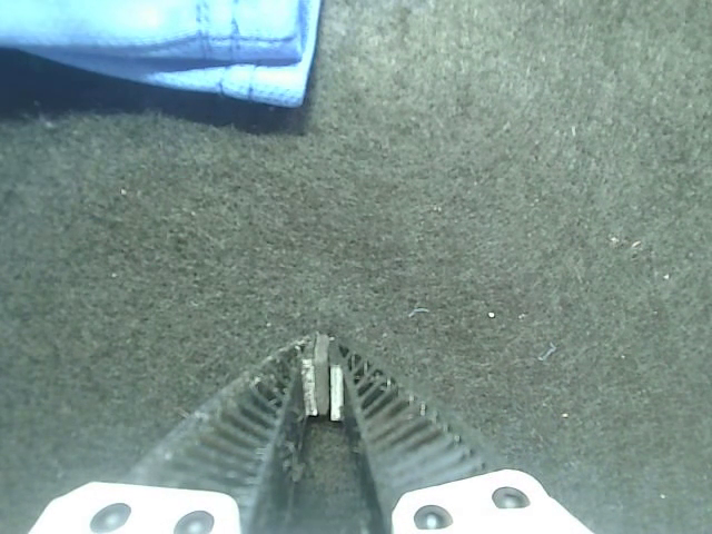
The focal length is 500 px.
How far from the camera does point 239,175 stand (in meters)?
0.116

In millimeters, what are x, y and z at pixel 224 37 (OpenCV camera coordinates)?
(-25, -44, 101)

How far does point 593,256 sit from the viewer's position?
0.407 feet

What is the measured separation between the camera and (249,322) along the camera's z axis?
120 millimetres

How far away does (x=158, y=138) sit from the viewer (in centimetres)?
11.4

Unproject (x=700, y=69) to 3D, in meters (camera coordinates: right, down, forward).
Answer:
(0.085, -0.046, 0.122)

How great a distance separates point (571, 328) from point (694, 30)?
7.8cm

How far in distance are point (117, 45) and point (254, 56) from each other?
0.027 metres

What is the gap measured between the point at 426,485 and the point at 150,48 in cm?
10.2

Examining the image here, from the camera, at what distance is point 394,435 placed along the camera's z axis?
0.108 m

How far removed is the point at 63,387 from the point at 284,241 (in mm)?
63

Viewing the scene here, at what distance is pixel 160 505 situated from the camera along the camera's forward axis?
0.086 meters

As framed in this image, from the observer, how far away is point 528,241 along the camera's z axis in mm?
122

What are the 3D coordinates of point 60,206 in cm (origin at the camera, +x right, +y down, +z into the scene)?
(-6.5, -1.2, 11.4)

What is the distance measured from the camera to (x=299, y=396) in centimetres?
12.8

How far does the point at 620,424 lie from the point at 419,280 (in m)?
0.063

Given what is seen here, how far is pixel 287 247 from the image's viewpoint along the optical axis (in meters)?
0.118
